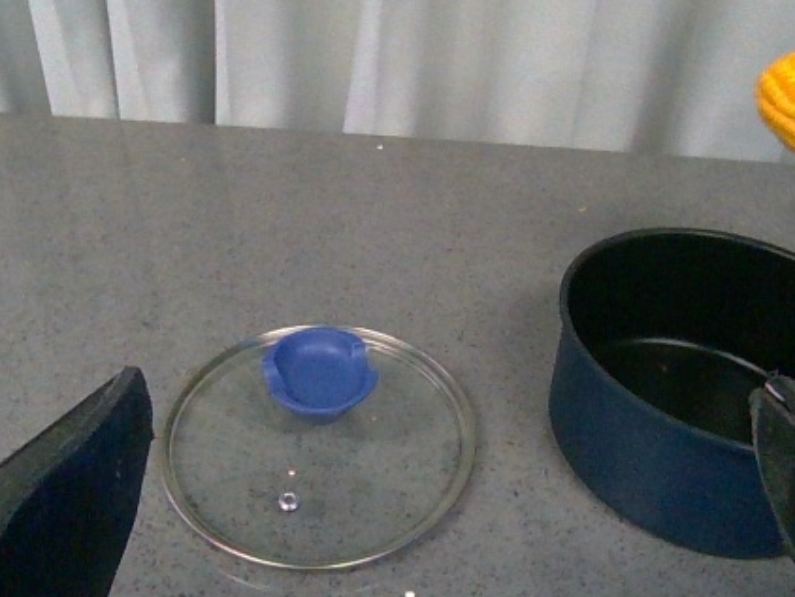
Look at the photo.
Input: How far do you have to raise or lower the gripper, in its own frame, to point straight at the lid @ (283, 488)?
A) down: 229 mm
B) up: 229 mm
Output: A
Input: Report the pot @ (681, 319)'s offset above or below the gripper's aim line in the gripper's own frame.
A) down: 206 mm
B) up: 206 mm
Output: A
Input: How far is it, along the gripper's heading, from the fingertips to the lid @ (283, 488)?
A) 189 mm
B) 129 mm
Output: A
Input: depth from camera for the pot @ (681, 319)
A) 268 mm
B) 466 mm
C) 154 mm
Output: B
